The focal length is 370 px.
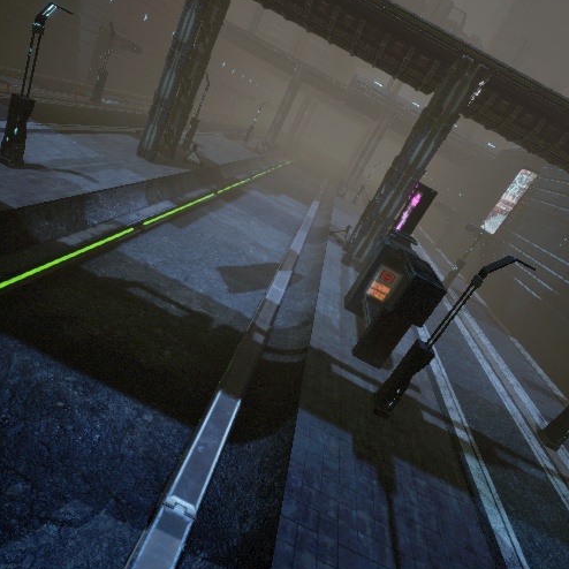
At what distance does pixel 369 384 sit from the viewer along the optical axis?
39.6 feet

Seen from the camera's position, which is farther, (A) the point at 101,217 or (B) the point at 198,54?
(B) the point at 198,54

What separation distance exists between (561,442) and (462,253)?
28290 mm

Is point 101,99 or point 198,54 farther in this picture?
point 101,99

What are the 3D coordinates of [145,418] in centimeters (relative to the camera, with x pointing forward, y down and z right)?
(868, 302, -315)

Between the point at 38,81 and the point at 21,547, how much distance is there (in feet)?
96.6

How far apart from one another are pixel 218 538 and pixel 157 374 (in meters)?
4.19

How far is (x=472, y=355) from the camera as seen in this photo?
61.4ft

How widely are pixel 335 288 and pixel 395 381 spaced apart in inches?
310

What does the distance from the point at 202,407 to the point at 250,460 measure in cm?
188

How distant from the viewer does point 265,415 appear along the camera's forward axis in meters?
9.99

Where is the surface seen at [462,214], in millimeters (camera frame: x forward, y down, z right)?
(42641, -8339, 21058)

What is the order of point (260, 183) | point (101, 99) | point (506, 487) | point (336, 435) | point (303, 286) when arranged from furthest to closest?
point (260, 183), point (101, 99), point (303, 286), point (506, 487), point (336, 435)

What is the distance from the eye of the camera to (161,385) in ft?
31.7

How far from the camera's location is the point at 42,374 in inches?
331

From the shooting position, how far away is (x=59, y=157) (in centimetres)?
1589

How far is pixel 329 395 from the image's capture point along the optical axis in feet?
34.8

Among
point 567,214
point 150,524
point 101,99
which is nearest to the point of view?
point 150,524

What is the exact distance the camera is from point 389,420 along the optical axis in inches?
430

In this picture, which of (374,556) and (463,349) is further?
(463,349)

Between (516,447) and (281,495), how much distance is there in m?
9.90

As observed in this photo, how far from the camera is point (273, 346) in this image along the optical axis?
1313cm

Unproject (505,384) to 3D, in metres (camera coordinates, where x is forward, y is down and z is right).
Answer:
(17.36, 4.61, 10.34)
